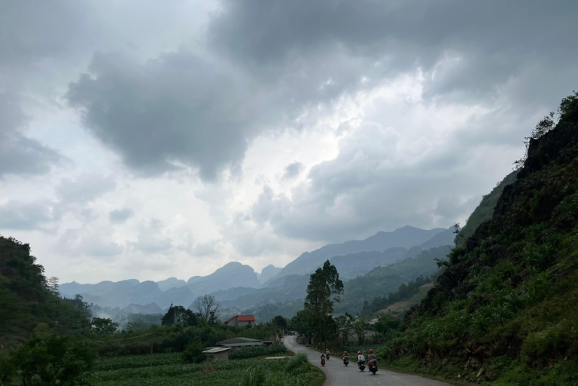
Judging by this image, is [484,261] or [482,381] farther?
[484,261]

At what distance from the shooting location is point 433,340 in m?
23.4

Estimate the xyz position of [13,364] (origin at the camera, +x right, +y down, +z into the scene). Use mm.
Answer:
(-14305, 8880, 17219)

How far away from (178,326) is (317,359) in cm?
4596

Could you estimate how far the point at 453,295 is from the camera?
34781mm

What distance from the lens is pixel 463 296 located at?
30484 mm

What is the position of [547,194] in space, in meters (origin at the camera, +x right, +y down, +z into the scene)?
(21.63, 0.09, 27.78)

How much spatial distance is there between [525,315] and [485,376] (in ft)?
11.7

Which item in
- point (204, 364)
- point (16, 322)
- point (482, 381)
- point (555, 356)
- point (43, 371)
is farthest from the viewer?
point (16, 322)

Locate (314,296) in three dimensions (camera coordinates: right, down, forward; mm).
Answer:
(5342, 21292, 68312)

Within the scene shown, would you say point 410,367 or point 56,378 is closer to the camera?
point 56,378

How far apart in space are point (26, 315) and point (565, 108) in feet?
328

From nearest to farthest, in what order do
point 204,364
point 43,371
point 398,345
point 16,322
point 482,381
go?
point 482,381
point 43,371
point 398,345
point 204,364
point 16,322

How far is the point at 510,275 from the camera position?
2384 cm

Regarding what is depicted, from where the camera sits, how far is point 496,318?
17922mm

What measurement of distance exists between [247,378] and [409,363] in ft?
61.2

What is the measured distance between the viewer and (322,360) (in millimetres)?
35062

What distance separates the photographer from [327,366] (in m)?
35.4

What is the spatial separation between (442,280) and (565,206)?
57.5 ft

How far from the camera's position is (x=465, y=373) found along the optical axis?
16.7m

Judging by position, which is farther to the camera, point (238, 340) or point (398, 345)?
point (238, 340)

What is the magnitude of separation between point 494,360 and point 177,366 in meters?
43.9

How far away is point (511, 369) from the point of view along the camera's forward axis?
13758 millimetres
